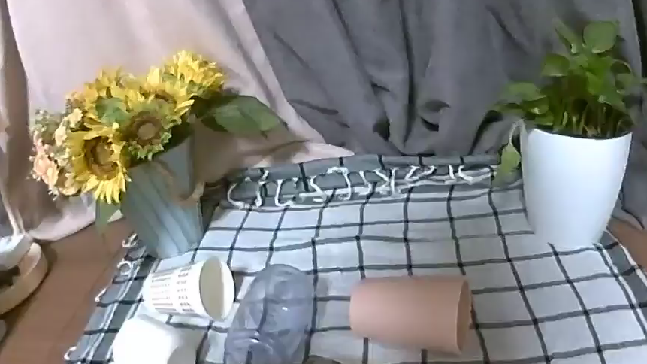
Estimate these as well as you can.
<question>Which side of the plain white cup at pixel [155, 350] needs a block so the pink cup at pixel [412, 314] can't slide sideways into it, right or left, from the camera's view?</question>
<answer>right</answer>
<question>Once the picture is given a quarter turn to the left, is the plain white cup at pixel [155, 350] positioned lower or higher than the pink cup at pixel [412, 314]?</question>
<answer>lower</answer>
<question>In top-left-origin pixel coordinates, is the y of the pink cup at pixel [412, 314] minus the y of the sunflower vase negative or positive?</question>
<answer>positive</answer>
